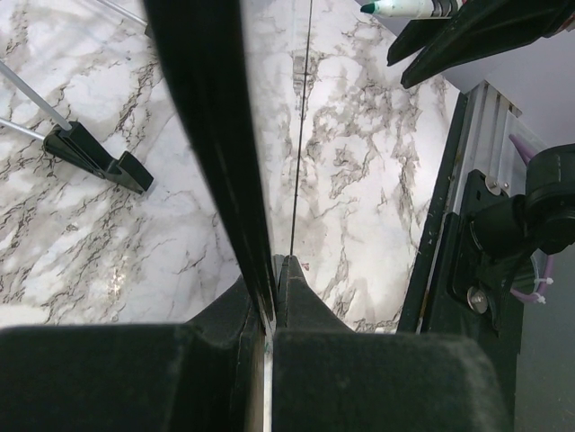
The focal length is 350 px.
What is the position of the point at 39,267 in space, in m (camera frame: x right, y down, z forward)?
(-0.163, 0.031, 0.227)

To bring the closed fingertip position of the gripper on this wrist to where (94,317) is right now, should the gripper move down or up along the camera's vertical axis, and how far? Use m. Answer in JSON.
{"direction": "down", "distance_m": 0.045}

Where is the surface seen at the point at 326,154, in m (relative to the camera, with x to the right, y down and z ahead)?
(0.039, -0.070, 0.376)

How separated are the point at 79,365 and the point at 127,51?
35.3cm

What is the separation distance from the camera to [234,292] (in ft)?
0.328

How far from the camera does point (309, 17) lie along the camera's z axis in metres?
0.452

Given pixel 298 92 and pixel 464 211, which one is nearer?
pixel 298 92

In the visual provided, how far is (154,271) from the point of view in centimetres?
25.7

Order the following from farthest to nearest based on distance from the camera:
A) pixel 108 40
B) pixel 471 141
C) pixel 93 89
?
pixel 471 141, pixel 108 40, pixel 93 89

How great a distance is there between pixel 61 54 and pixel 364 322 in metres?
0.346

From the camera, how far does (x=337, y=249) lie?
1.102 ft

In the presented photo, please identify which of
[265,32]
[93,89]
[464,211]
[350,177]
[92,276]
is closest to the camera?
[92,276]

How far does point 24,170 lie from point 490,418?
300 mm

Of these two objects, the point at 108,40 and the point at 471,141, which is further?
the point at 471,141

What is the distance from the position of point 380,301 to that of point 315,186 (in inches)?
5.01

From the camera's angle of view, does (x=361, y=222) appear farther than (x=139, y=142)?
Yes

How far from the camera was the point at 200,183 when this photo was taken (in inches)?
11.77

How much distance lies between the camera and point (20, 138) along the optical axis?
9.86 inches

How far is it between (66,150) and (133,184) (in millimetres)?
48

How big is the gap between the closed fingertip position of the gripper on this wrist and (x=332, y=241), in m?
0.194

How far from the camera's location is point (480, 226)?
1.342ft

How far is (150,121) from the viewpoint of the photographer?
0.300 meters

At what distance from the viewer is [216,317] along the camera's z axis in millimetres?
82

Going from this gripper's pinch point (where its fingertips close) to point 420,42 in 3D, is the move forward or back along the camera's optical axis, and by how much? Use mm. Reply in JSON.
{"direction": "forward", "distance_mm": 43}

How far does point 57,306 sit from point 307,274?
0.188 metres

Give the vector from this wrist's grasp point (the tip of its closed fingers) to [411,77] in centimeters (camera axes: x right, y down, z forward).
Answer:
(7.6, -10.0, 5.0)

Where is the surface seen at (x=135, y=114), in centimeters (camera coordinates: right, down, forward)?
(-13.1, -8.9, 29.6)
